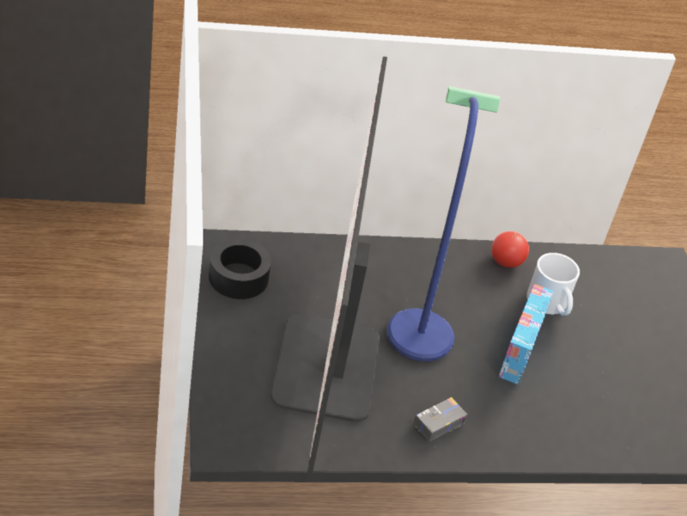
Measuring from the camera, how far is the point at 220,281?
2.228 meters

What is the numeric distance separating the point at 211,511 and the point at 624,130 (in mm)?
1278

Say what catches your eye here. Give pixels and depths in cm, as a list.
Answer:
- monitor (316, 330): 220.2 cm

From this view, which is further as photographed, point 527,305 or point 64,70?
point 64,70

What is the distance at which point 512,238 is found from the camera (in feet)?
7.789

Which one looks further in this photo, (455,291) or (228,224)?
(228,224)

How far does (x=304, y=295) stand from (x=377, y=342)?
17.3cm

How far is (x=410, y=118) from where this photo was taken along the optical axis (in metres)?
2.671

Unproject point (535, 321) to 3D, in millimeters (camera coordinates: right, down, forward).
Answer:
(340, 112, 2180)

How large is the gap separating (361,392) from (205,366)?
0.272m

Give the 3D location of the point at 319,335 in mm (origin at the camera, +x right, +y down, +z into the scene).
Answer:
(-44, 138, 2193)

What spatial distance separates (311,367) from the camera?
2.136 m

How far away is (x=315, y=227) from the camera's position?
2.867 metres

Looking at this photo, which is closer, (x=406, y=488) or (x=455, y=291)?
(x=455, y=291)

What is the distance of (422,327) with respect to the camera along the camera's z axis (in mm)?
2211

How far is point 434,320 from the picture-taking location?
2.252 meters

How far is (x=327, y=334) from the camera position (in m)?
2.199

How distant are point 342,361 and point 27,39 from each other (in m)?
1.505
